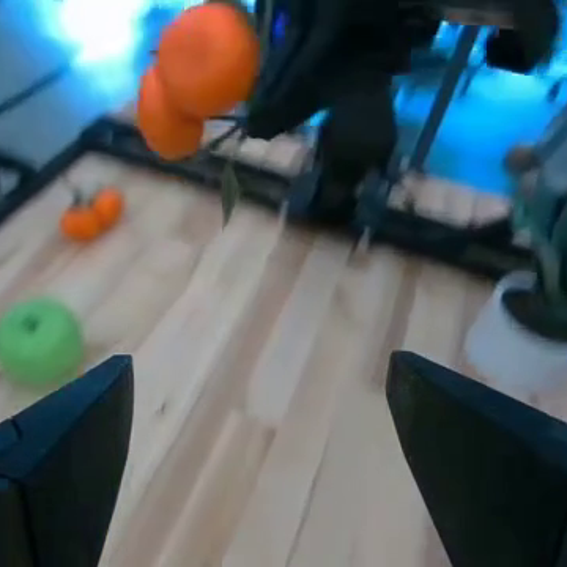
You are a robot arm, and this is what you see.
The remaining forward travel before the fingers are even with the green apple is 301 millimetres.
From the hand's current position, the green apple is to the left.
